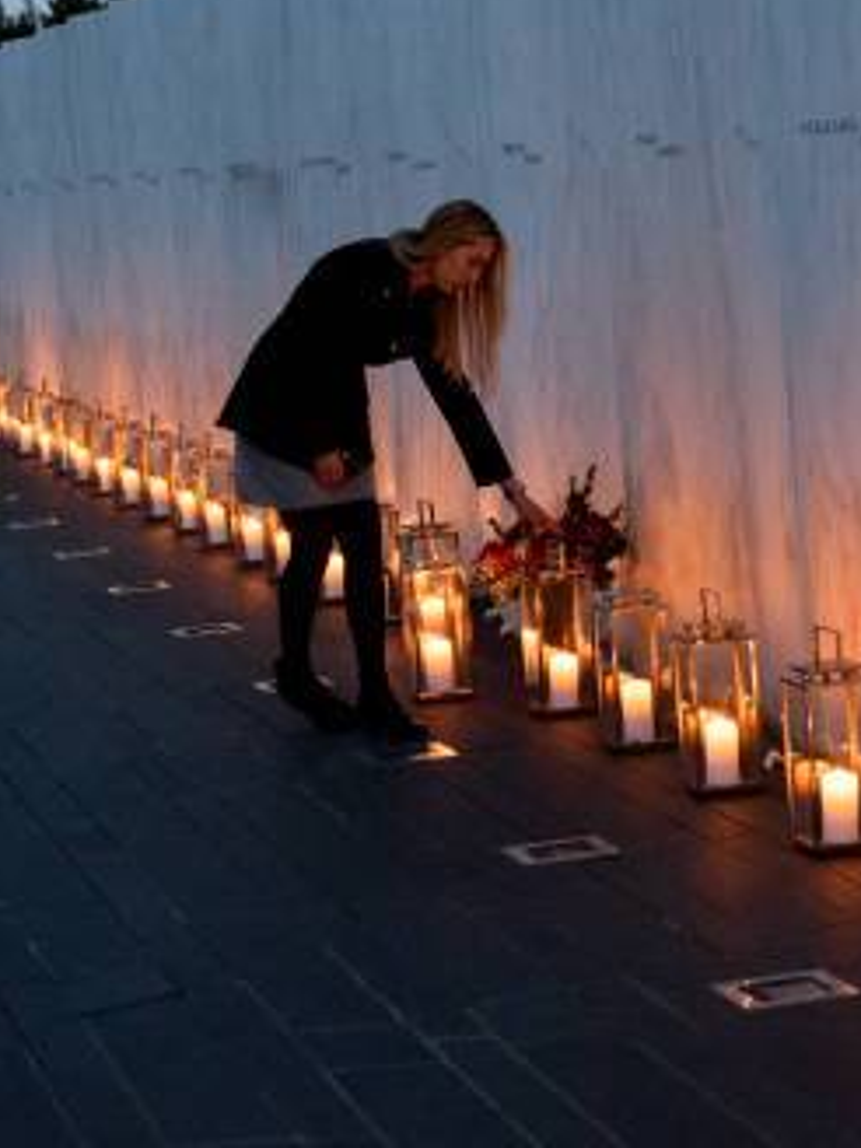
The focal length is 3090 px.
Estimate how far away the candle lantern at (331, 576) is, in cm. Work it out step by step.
Endpoints: (336, 539), (335, 605)
Real span ~ 23.8 cm
Apparent span = sqrt((336 - 335)**2 + (605 - 539)**2) = 66 px
Distance = focal length * real span / apparent span = 3090 * 23.8 / 66 = 1114.3 cm
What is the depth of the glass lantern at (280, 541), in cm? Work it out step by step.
Endpoints: (273, 512), (278, 578)
Real span ~ 25.3 cm
Apparent span = sqrt((278 - 273)**2 + (578 - 512)**2) = 66 px
Distance = focal length * real span / apparent span = 3090 * 25.3 / 66 = 1184.5 cm
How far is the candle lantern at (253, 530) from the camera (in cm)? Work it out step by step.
Endpoints: (244, 493), (249, 565)
Real span ~ 28.7 cm
Apparent span = sqrt((249 - 244)**2 + (565 - 493)**2) = 72 px
Distance = focal length * real span / apparent span = 3090 * 28.7 / 72 = 1231.7 cm
